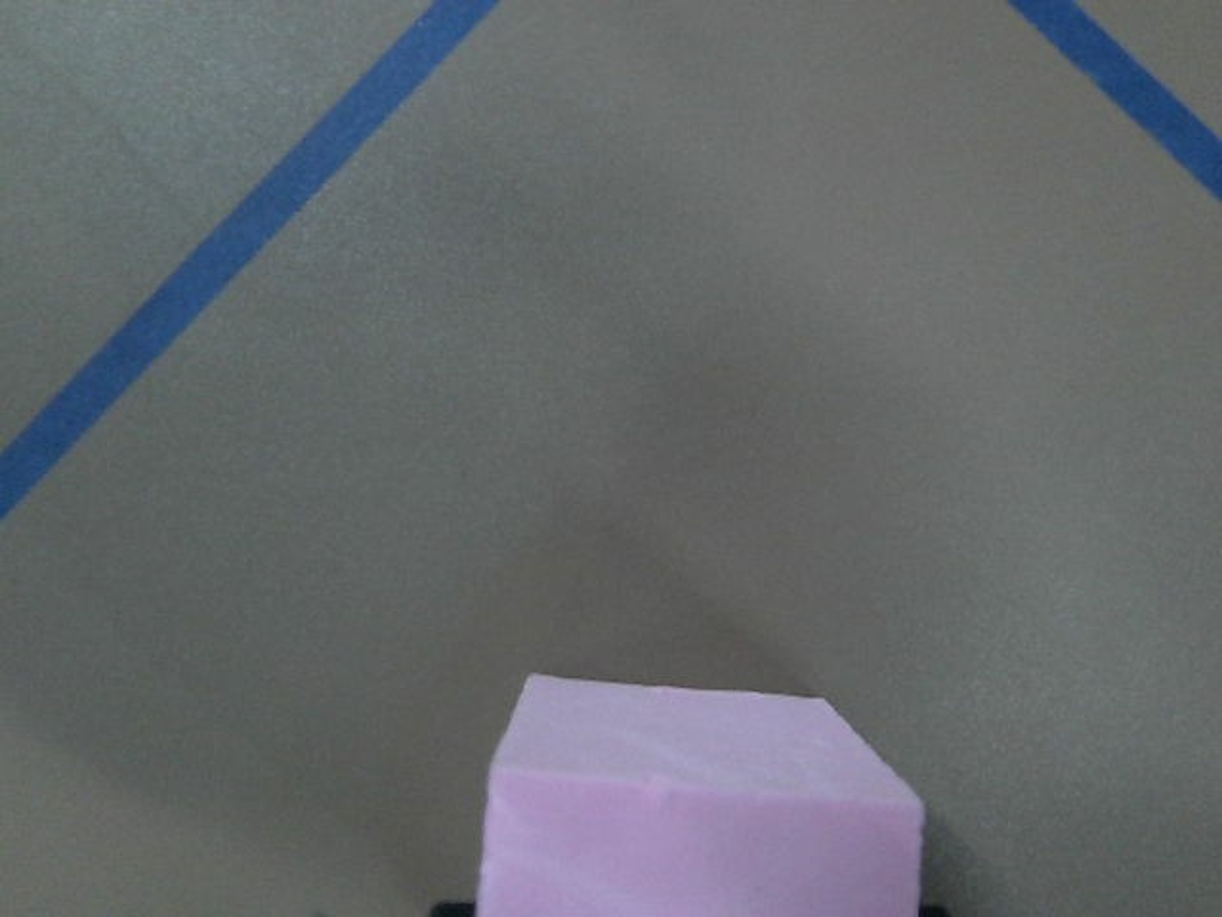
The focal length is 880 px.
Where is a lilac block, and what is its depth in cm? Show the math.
Pixel: (642, 801)
Edge pixels: (489, 796), (915, 796)
Apparent size = 915 - 489 = 426 px
Real size ≈ 6.2 cm
Depth = focal length · real size / apparent size = 880 · 6.2 / 426 = 12.8 cm
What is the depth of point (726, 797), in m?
0.126
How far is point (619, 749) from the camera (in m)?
0.140
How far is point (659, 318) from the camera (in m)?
0.189
